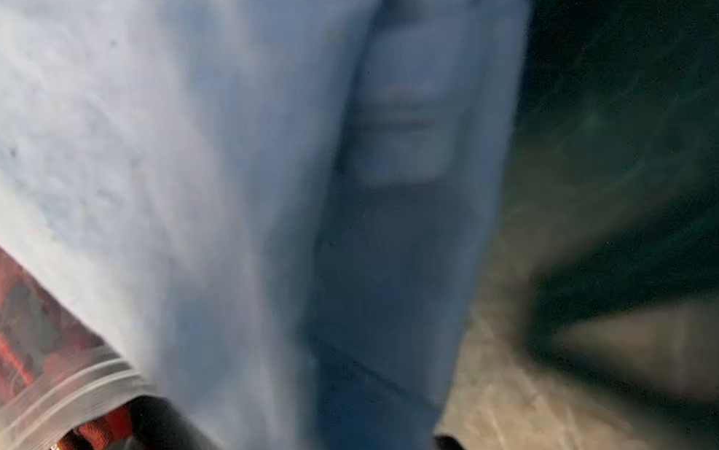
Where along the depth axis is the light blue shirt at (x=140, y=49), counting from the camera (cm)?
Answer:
5.9
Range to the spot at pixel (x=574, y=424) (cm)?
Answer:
10.8
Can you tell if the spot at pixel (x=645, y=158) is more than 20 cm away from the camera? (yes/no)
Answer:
No.
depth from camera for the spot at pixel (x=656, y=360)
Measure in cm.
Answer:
9.6
